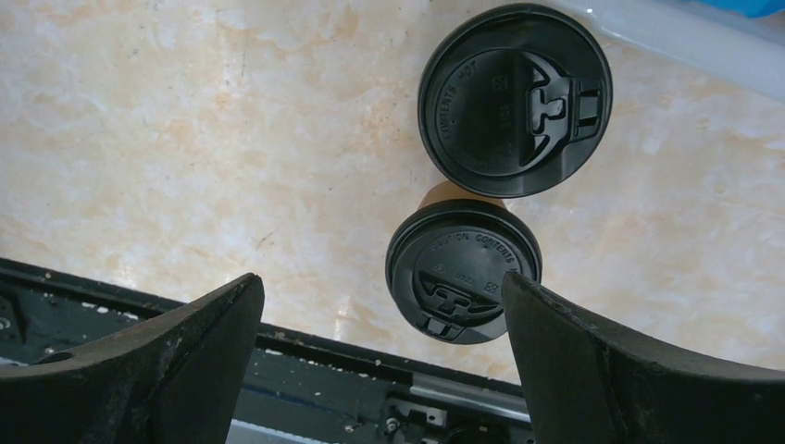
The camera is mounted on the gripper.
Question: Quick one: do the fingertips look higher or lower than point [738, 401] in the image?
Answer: higher

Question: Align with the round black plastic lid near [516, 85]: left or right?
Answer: right

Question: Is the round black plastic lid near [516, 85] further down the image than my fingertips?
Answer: no

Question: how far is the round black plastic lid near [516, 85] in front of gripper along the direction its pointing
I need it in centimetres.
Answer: 7.9

